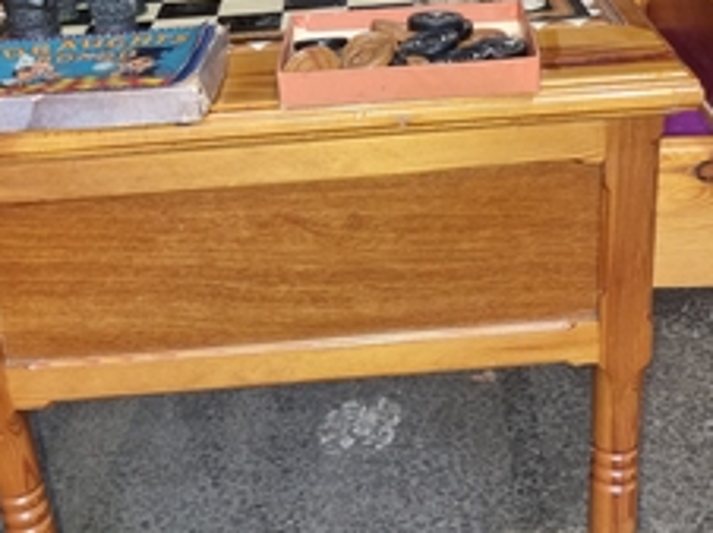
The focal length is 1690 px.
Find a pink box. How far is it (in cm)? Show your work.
Location: (414, 70)
Edges: (279, 64), (537, 52)
Size in pixels = sqrt((537 - 279)**2 + (64 - 52)**2) = 258 px
Physical size ~ 16.9 cm
Distance from the camera = focal length * physical size / size in pixels = 1690 * 16.9 / 258 = 110.7 cm
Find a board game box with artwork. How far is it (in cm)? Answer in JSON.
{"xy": [86, 80], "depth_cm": 112.2}
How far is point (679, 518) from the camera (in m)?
1.547
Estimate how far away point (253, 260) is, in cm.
117.0
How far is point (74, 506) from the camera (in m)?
1.640
